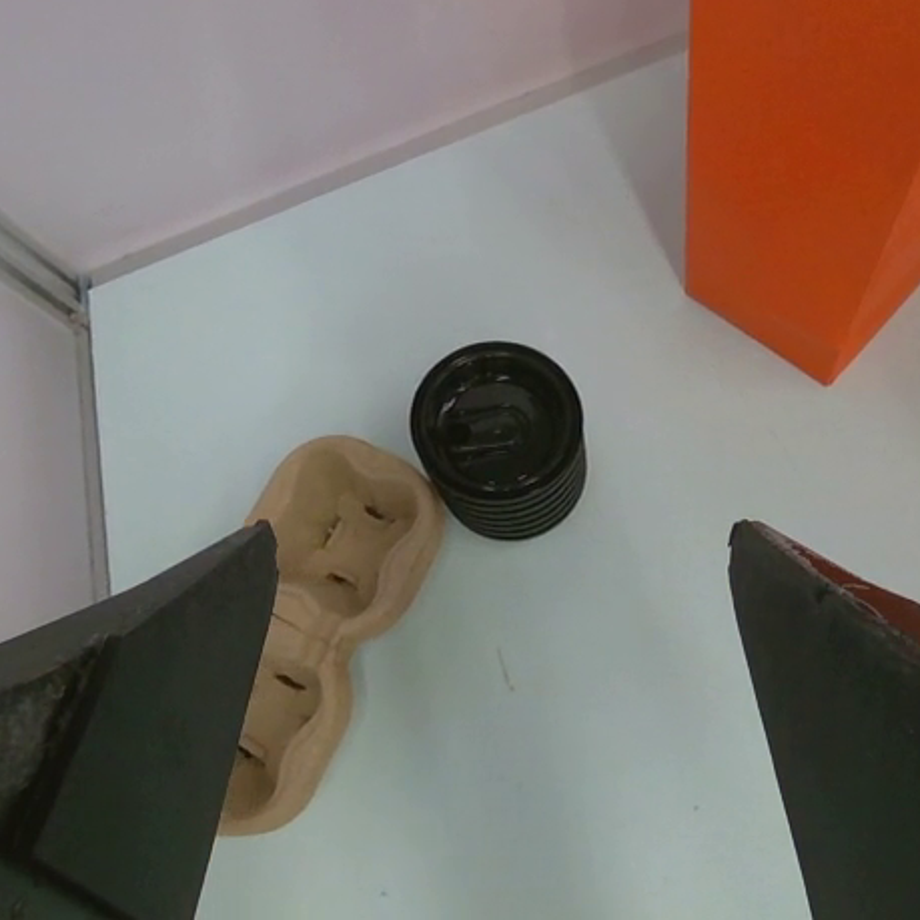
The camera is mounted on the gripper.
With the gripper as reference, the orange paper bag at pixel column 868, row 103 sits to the right.
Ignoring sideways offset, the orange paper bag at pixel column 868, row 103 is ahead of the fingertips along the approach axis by 7.8 in.
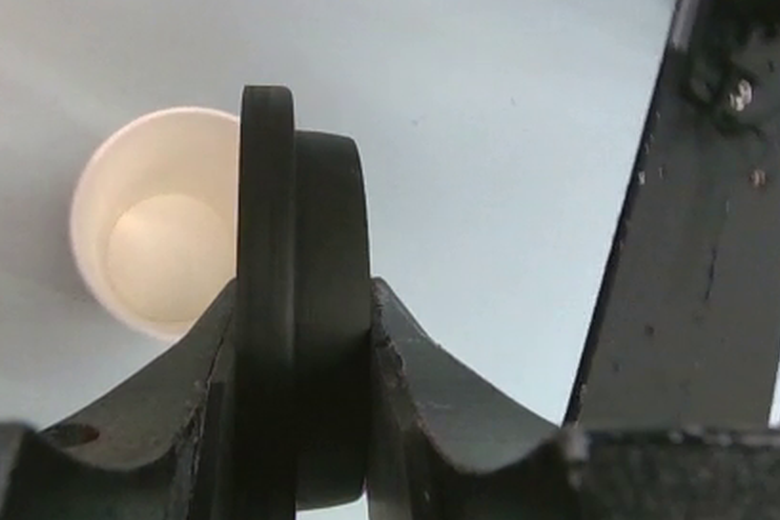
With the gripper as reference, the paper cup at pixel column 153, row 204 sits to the left.
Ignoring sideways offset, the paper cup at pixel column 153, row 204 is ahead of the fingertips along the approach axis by 5.7 in.
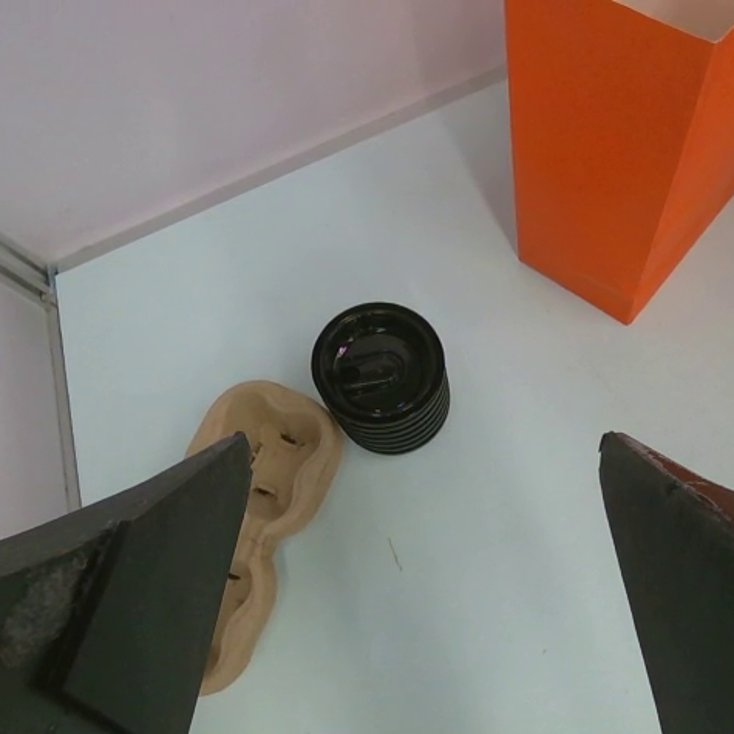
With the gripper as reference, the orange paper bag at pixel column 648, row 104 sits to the right.
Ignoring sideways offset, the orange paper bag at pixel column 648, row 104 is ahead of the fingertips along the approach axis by 8.0 in.
